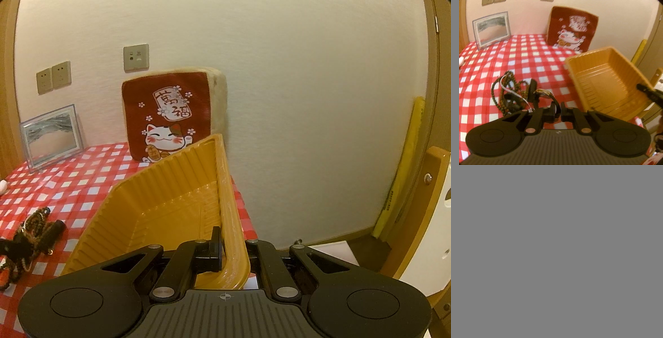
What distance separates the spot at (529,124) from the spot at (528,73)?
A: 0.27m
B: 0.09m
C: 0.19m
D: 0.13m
A: 0.27m

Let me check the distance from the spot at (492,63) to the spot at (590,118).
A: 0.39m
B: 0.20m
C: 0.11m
A: 0.39m

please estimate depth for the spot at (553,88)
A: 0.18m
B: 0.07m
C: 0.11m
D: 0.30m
D: 0.30m

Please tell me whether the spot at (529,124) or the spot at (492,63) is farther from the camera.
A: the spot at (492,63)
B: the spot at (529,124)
A: the spot at (492,63)

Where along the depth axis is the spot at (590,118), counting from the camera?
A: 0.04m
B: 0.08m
B: 0.08m

